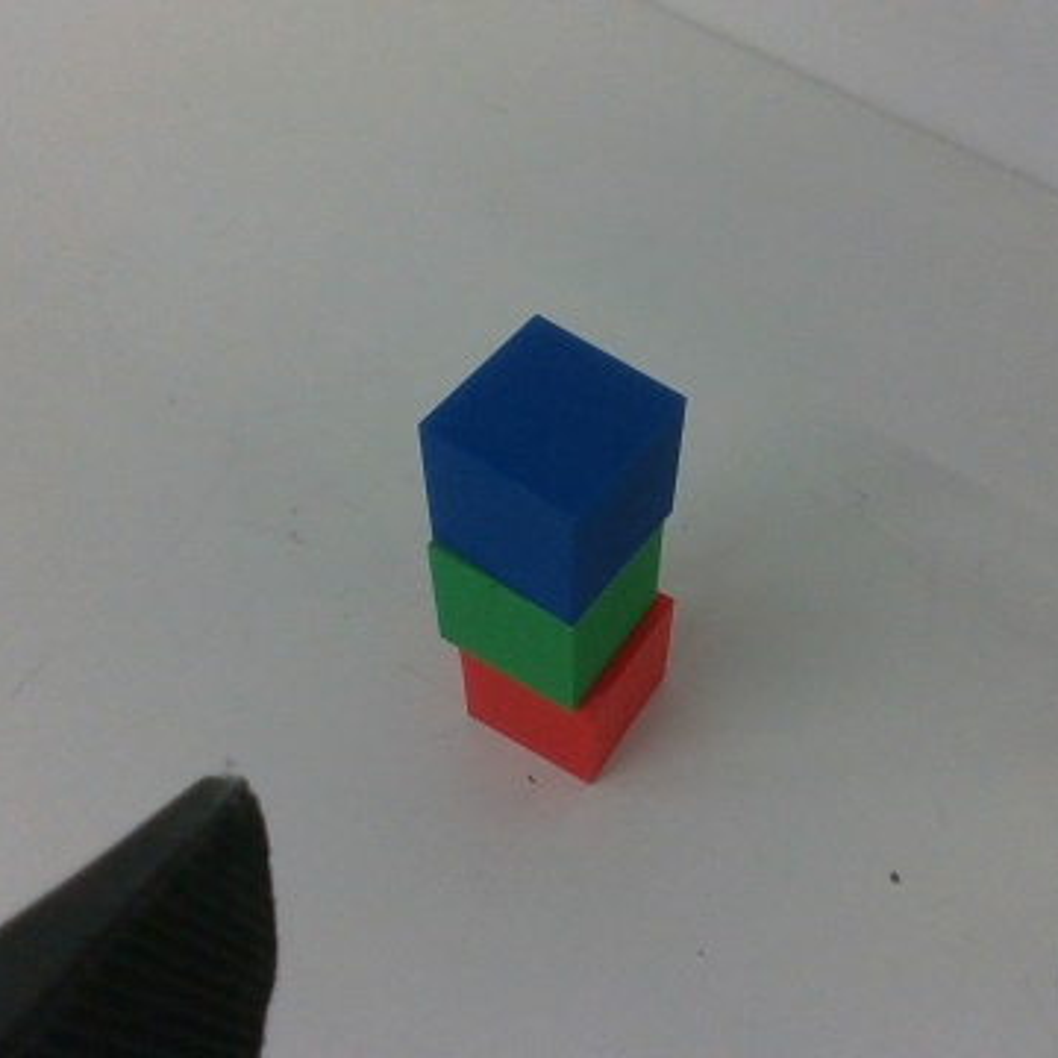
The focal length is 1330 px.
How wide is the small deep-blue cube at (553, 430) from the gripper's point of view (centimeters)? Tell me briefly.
About 6.7 cm across.
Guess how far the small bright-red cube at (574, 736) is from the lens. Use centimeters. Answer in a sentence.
That's 42.4 cm.
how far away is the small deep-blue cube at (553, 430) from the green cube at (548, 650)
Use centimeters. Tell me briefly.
approx 7.4 cm
